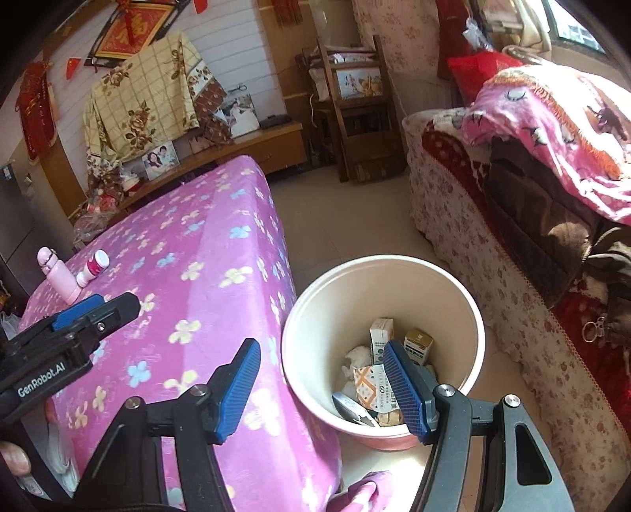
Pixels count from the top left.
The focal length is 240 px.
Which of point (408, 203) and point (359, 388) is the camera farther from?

point (408, 203)

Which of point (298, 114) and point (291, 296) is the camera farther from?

point (298, 114)

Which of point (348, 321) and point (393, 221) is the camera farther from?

point (393, 221)

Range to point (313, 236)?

1.062m

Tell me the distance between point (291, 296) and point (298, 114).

1.463m

